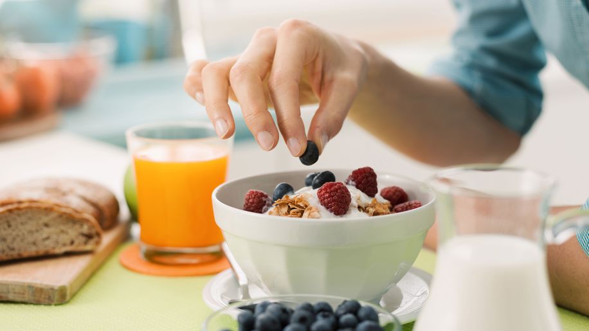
1. Is the distance from the camera to the white saucer smaller than the distance from the camera to the glass of orange juice seen at x=177, y=189?
(A) Yes
(B) No
(A) Yes
2. Is the distance from the camera to the orange fruit in basket seen at x=38, y=87 smaller than the distance from the camera to the white cereal bowl seen at x=322, y=241?
(A) Yes
(B) No
(B) No
3. Is the distance from the camera to the green apple smaller than the distance from the camera to the point at x=319, y=248?
(A) No
(B) Yes
(A) No
4. Is the distance from the camera to the point at x=28, y=75 smaller than the distance from the camera to the orange coaster?
(A) No
(B) Yes
(A) No
5. What distance is the point at x=82, y=71 from the camera at?
(A) 91.2 centimeters
(B) 50.8 centimeters
(C) 28.2 centimeters
(D) 163.9 centimeters
(D) 163.9 centimeters
